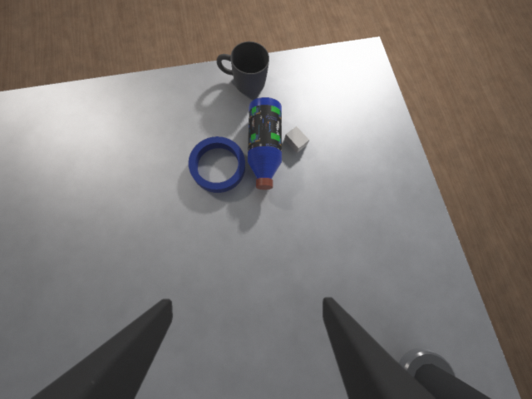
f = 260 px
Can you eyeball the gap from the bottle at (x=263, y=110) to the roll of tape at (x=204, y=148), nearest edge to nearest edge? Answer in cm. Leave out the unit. 0.5
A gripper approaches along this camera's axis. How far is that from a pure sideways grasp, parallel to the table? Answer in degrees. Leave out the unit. 76
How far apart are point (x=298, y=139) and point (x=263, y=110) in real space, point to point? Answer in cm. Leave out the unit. 8.5
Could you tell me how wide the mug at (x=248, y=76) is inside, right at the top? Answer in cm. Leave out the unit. 6.7
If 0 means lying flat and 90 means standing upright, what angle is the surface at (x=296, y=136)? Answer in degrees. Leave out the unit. 1
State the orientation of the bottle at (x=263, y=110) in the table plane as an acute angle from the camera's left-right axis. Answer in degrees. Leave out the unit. 89
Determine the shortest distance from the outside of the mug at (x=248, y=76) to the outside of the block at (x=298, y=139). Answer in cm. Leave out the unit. 10.8
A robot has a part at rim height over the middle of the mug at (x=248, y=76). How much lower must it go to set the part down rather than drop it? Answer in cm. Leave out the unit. 6.0
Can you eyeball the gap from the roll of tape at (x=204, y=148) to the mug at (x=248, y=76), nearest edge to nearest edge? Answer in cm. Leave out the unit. 11.1
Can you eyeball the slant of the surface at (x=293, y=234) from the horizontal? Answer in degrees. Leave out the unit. 0
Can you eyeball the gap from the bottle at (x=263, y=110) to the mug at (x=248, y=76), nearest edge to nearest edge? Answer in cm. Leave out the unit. 4.2
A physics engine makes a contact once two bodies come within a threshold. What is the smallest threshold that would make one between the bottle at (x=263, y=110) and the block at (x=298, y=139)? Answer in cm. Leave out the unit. 0.9
